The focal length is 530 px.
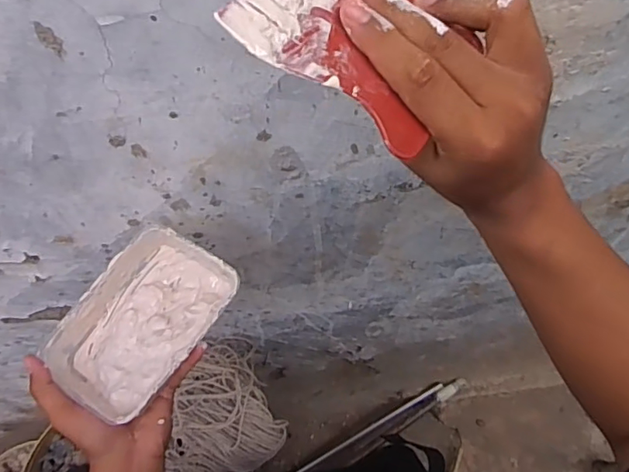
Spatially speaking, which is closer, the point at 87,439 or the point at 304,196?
the point at 87,439

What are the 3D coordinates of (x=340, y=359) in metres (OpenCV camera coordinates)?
(0.054, 0.258, 1.109)

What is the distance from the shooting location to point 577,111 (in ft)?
1.598

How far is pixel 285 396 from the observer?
136.0 cm

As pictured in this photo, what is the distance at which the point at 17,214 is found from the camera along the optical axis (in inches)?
20.14

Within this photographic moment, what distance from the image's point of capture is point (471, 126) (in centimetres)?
24.4

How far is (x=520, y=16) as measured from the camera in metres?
0.235

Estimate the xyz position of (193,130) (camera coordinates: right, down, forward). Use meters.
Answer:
(-0.101, -0.087, 0.439)

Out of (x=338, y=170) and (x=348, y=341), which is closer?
(x=338, y=170)

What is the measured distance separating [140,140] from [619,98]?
42.6 cm

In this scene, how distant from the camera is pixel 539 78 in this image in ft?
0.834

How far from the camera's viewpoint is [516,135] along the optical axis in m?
0.252

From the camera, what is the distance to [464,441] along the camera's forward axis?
4.866 feet

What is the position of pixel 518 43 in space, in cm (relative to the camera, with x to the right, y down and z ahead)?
(9.4, -8.8, 24.3)

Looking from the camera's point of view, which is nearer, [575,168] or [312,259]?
[575,168]

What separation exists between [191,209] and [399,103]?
0.335 m

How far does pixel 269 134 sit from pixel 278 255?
0.233m

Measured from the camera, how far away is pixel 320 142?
1.563 ft

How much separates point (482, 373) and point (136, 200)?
46.01 inches

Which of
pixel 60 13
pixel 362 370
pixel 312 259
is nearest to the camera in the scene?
pixel 60 13

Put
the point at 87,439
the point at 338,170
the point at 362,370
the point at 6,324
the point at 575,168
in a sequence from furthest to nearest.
the point at 362,370
the point at 6,324
the point at 575,168
the point at 338,170
the point at 87,439

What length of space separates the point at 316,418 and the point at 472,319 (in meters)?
0.700

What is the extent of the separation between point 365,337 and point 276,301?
267mm
